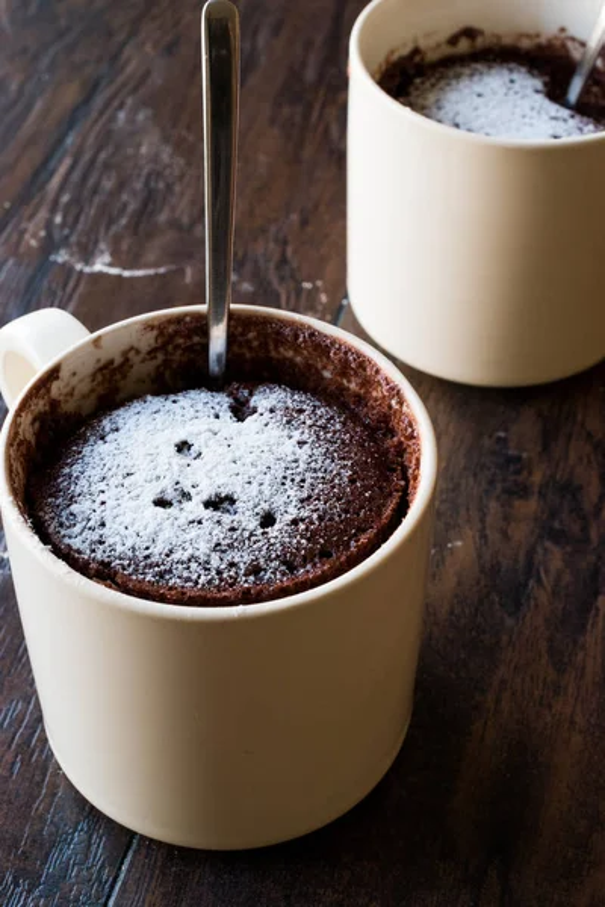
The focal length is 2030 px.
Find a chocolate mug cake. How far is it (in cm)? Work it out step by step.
Pixel: (224, 489)
Edges: (31, 513), (406, 461)
Apparent span = √((406 - 31)² + (513 - 461)²) = 379 px
Real span ≈ 7.5 cm
Depth = focal length × real span / apparent span = 2030 × 7.5 / 379 = 40.2 cm
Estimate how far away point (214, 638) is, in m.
0.370
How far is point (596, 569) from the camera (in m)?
0.484
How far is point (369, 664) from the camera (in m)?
0.394
